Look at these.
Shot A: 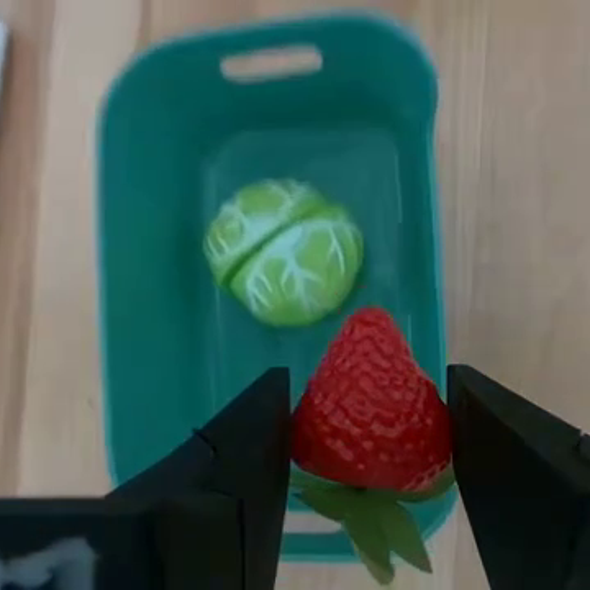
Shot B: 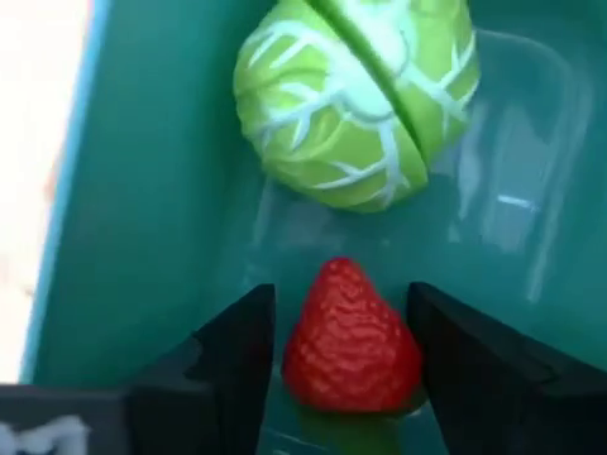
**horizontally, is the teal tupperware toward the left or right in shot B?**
Right.

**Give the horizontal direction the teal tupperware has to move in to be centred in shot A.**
Right.

